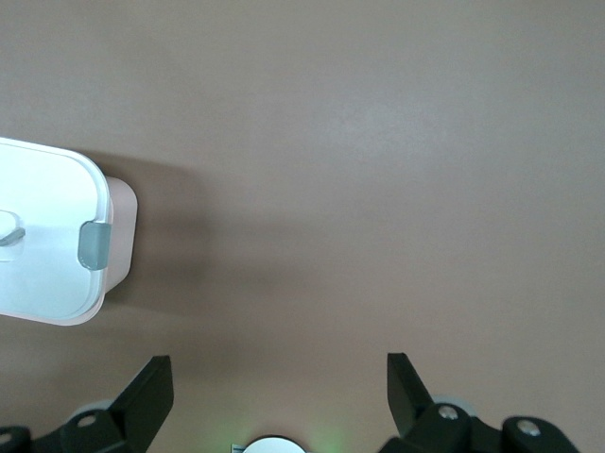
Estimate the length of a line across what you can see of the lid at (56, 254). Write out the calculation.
Physical size ~ 25.0 cm
Edge pixels: (56, 148), (56, 323)
Size in the image = 323 - 148 = 175 px
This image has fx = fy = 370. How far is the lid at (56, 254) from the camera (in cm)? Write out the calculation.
Distance = focal length * physical size / size in the image = 370 * 25.0 / 175 = 52.9 cm
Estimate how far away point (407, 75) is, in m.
0.596
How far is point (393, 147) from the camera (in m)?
0.616
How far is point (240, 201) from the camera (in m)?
0.641
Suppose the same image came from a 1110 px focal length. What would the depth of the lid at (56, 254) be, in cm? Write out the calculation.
Distance = focal length * physical size / size in the image = 1110 * 25.0 / 175 = 158.6 cm
